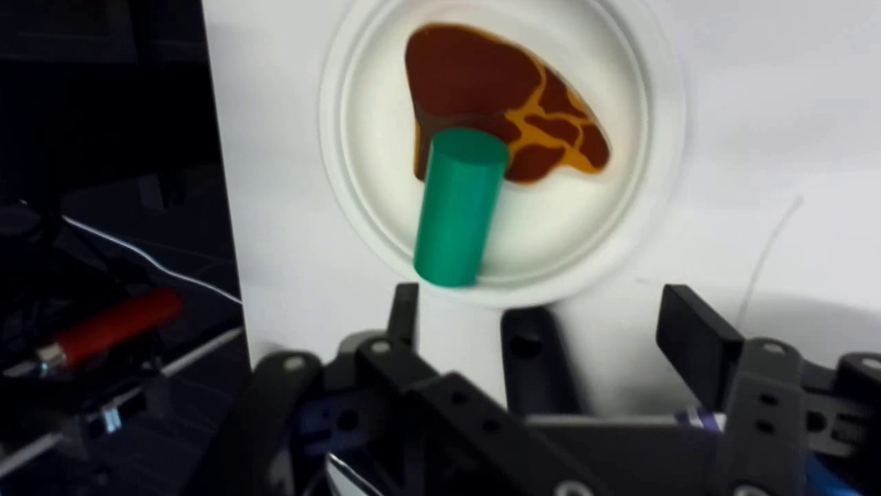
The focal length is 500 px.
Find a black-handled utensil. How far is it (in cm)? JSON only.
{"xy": [533, 357], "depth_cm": 22.5}
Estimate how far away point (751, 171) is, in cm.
19.2
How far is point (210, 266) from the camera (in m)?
1.31
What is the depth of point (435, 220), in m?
0.21
